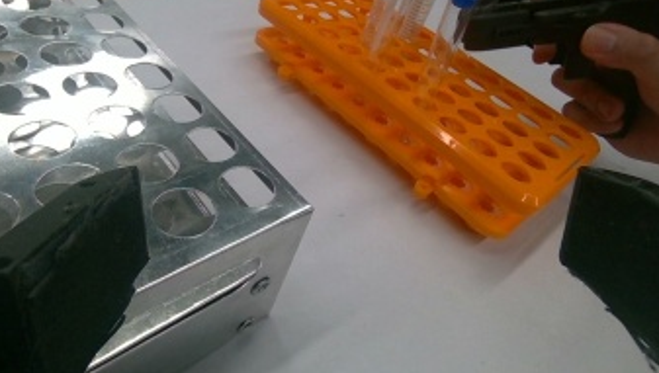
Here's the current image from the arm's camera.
Compare the depth of the metal tube rack seen at 42,86 and the spot at 595,321. Which is farther? Reply in plain English.
The spot at 595,321 is the farther one.

Is the orange tube rack seen at 482,135 nearer than 52 cm to the camera or not? Write 1 for yes and 0 for no.
1

Please tell me whether the spot at 171,198 or the spot at 274,174 is farther from the camera. Reply in plain English.
The spot at 274,174 lies farther out.

Distance of the spot at 591,118 from the lens? In cm, please. Reply in plain English.
32.3 cm from the camera.

Along the viewing direction, how far away is the spot at 192,96? In cm, please. Reply in plain English.
Approximately 16.8 cm.

How far into the scene is the spot at 560,311, counting from the camera? In cm, please. Reply in plain English.
That's 24.4 cm.

Tell me how far into the scene the spot at 362,172 sits, measured from the camera. In cm, please. Reply in plain English.
Approximately 28.1 cm.

